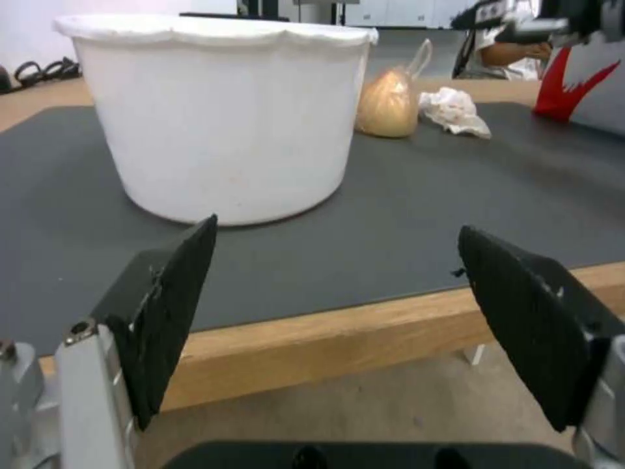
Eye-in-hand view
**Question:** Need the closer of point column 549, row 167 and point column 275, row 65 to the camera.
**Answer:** point column 275, row 65

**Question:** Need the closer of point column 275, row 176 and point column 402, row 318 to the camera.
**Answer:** point column 402, row 318

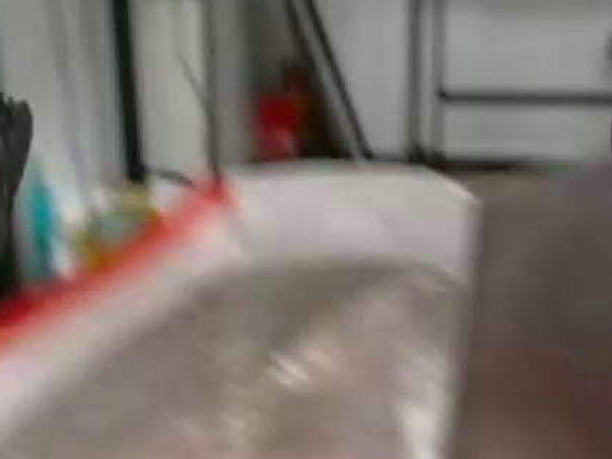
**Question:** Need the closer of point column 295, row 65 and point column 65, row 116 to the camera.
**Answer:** point column 65, row 116

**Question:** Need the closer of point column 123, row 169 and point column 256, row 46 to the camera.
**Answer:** point column 123, row 169

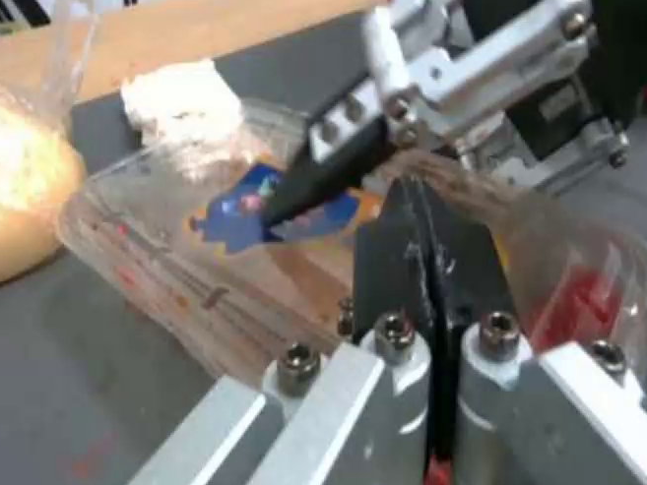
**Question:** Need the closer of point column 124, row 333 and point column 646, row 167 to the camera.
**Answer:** point column 124, row 333

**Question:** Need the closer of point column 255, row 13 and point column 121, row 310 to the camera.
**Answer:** point column 121, row 310

